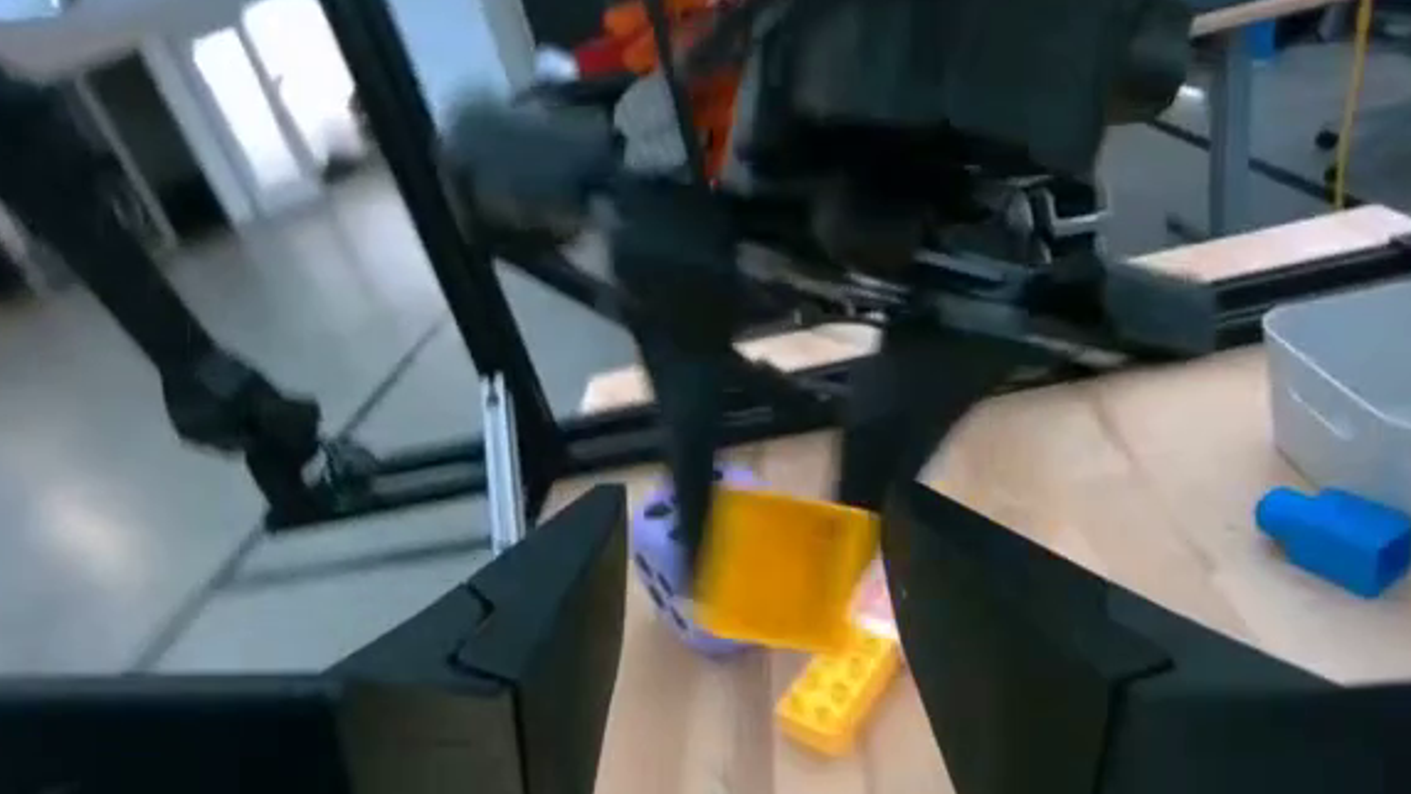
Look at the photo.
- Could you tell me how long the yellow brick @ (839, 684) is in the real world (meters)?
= 0.065
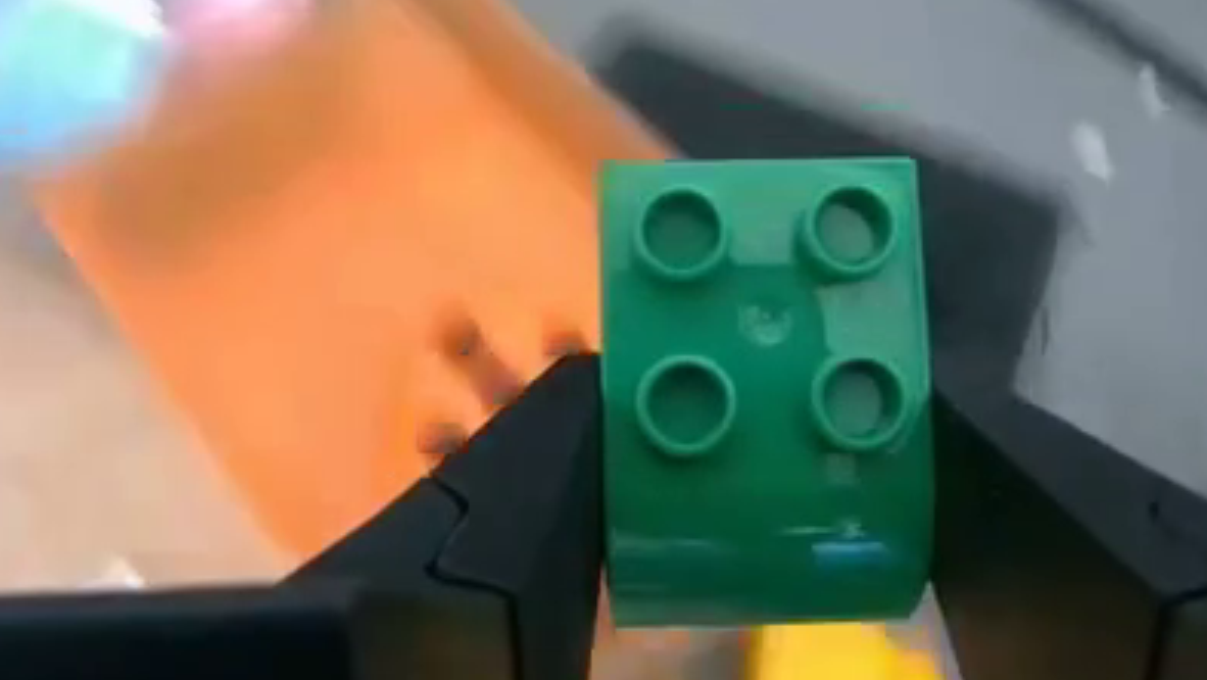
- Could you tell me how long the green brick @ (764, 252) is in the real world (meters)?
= 0.043
